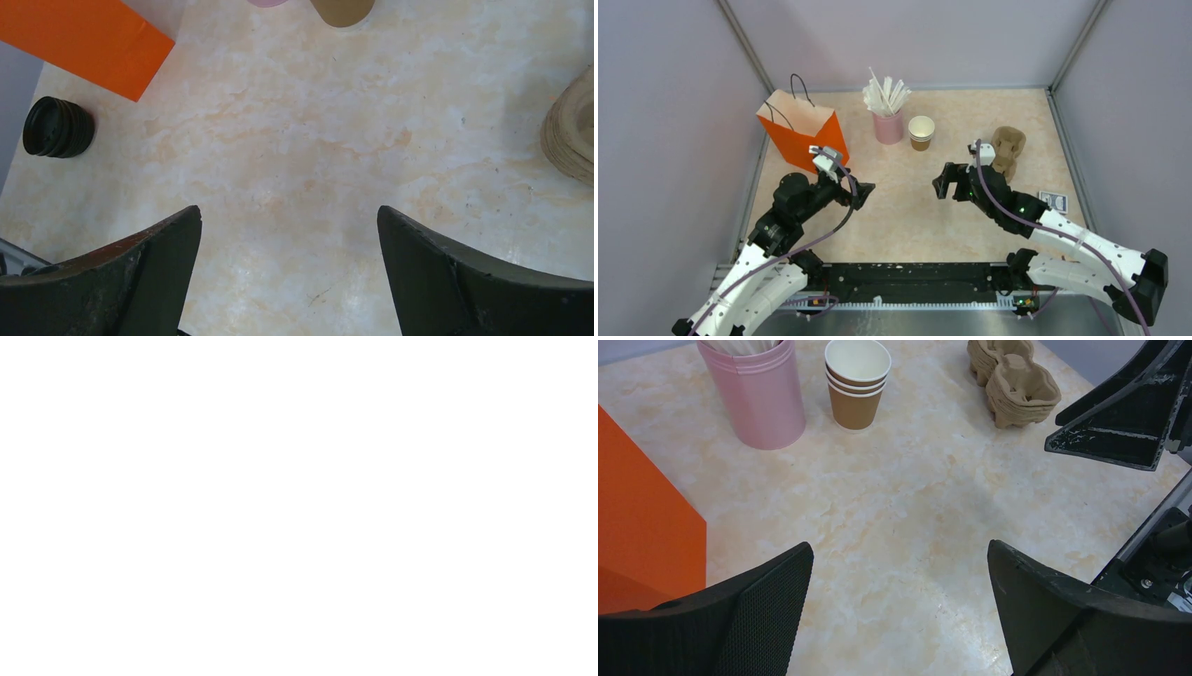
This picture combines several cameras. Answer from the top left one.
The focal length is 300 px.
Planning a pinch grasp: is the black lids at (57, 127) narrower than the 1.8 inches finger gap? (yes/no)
No
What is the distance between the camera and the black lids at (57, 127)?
17.5 inches
